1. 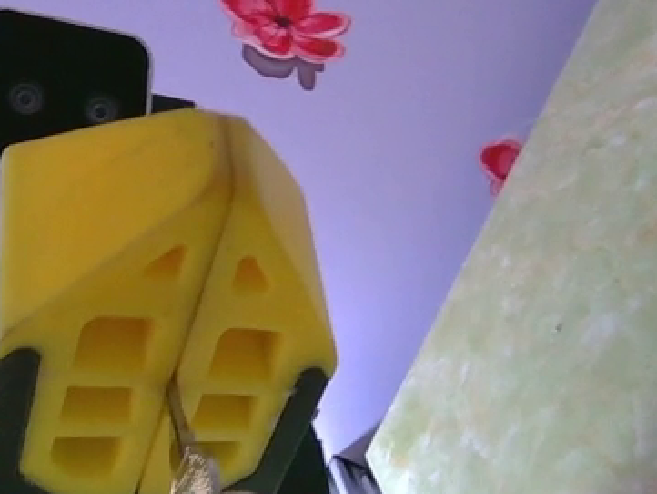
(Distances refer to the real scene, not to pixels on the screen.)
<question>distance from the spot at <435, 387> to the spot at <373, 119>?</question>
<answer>253 mm</answer>
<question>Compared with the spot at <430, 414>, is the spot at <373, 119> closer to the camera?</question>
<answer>no</answer>
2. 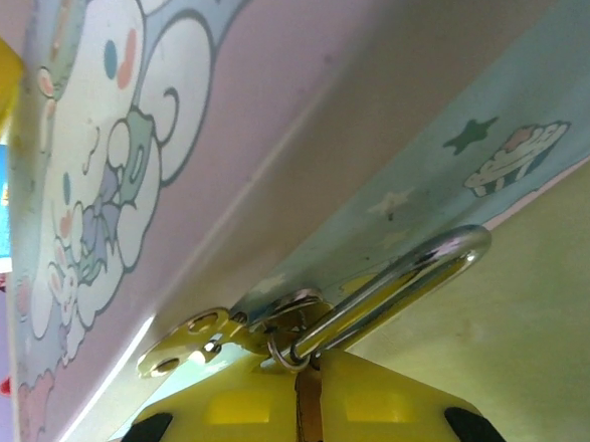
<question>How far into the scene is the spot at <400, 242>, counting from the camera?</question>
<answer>72 mm</answer>
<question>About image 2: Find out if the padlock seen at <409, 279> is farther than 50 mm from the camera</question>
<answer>yes</answer>
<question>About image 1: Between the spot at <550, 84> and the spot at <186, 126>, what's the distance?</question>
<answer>646 mm</answer>
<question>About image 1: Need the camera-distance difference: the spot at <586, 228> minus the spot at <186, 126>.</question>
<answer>365 mm</answer>
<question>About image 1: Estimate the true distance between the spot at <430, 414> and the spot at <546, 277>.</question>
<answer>140 mm</answer>
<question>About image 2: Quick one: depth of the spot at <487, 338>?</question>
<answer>93 mm</answer>
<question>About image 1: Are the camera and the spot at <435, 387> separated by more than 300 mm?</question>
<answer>yes</answer>
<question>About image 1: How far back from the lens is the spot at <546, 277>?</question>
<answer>475 mm</answer>
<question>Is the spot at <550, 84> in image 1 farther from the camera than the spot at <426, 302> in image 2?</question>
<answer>yes</answer>
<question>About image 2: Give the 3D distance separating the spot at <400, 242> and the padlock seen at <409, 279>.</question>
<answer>8 mm</answer>
